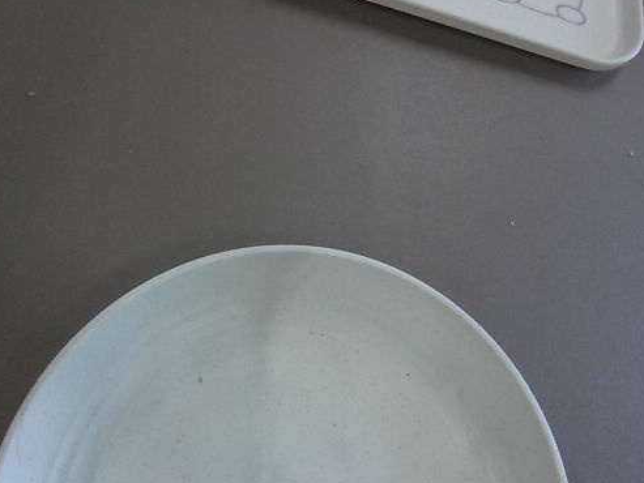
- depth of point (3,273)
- The depth is 0.234 m.
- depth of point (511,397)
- The depth is 0.236 m.
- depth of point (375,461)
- The depth is 0.237 m.
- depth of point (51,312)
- The depth is 0.232 m.
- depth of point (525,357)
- The depth is 0.271 m.
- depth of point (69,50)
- The depth is 0.274 m.
